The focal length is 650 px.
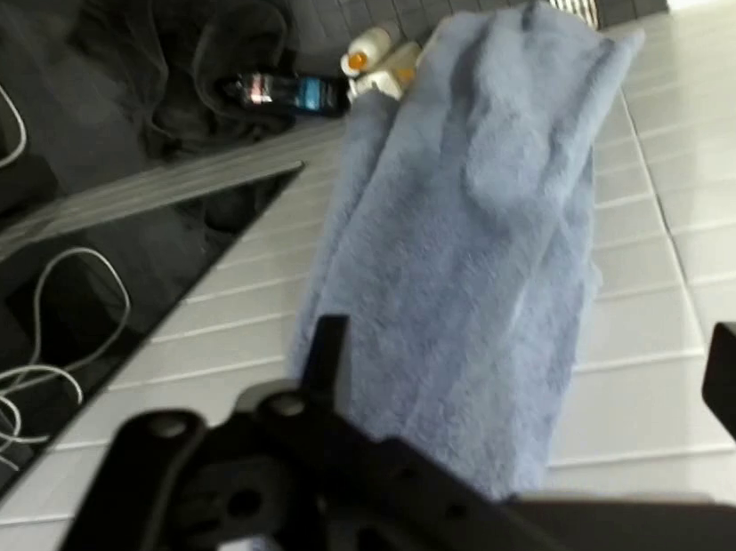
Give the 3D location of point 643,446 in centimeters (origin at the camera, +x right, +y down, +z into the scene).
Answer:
(13.6, 8.5, 31.5)

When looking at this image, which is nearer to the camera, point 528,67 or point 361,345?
point 361,345

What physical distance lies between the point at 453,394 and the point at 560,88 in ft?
1.018

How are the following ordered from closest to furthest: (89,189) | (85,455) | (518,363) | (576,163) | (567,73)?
(518,363)
(576,163)
(567,73)
(85,455)
(89,189)

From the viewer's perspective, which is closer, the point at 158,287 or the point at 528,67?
the point at 528,67

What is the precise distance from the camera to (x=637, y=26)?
1155 millimetres

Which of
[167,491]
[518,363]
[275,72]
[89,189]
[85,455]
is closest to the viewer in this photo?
[167,491]

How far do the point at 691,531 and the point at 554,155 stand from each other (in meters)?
0.322

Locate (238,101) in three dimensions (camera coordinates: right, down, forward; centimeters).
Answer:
(-25.8, -35.1, 133.4)

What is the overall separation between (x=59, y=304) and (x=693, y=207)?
163.5 cm

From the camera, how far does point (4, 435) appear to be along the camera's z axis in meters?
1.460

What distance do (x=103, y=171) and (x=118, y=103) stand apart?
200 mm

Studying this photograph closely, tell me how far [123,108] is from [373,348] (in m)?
1.470

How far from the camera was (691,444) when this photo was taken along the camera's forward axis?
0.999 ft

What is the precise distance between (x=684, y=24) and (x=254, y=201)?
88.5 centimetres

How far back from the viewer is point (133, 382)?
61.2 centimetres

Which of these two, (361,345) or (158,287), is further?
(158,287)

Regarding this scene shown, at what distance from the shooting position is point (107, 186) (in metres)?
1.668

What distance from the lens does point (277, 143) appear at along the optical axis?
4.478 feet

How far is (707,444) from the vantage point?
0.987 ft

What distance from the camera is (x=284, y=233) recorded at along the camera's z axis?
0.838 m

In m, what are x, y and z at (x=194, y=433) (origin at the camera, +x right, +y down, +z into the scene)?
(-0.027, 0.025, 0.106)

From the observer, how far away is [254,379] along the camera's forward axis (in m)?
0.534
